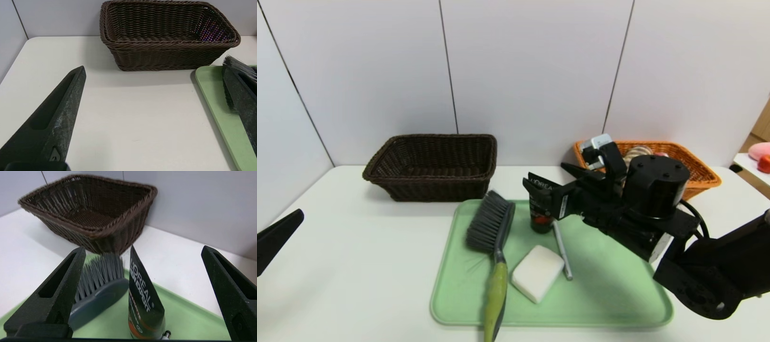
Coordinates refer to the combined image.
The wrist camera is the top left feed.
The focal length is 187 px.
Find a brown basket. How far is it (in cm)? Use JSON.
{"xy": [168, 32], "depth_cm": 54.1}
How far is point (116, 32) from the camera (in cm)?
50.9
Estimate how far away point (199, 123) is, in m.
0.348
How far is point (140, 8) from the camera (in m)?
0.490
